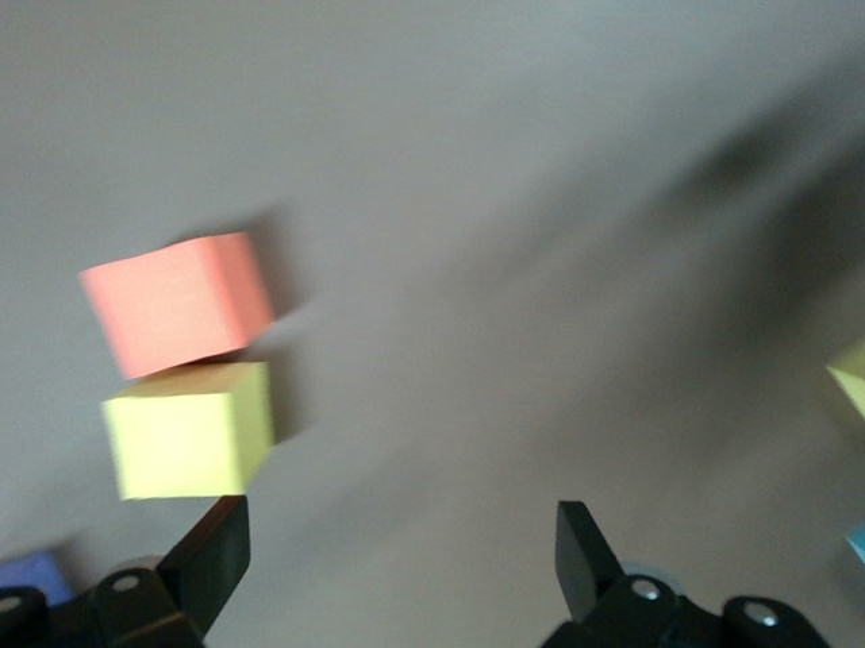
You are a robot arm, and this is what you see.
In gripper coordinates, how is the orange block near [176, 305] offset from the fingertips? Round it. Looks like 5 in left, 3 in up and 4 in forward.
In this image, how far are the gripper's fingertips from the loose yellow block near [191, 428]? Round it. Around 7 in to the loose yellow block near [191, 428].
